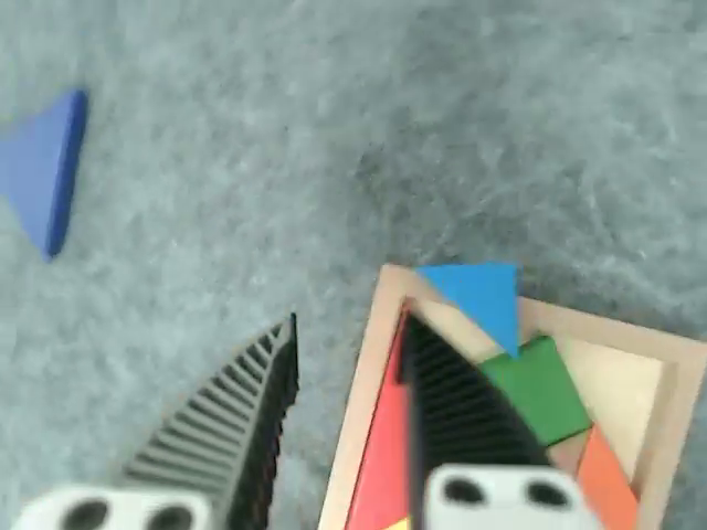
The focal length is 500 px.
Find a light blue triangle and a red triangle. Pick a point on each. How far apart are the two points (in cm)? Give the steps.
Light blue triangle: pixel (481, 295), depth ≈ 17.7 cm
Red triangle: pixel (381, 443), depth ≈ 19.0 cm
Difference in the image plane ≈ 6.7 cm
Depth difference = 19.0 - 17.7 = 1.3 cm
Straight-line distance = sqrt(difference in the image plane^2 + depth difference^2) = sqrt(6.7^2 + 1.3^2) = 6.8 cm
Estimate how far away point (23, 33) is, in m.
0.199
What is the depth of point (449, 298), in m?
0.179
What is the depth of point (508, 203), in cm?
19.2
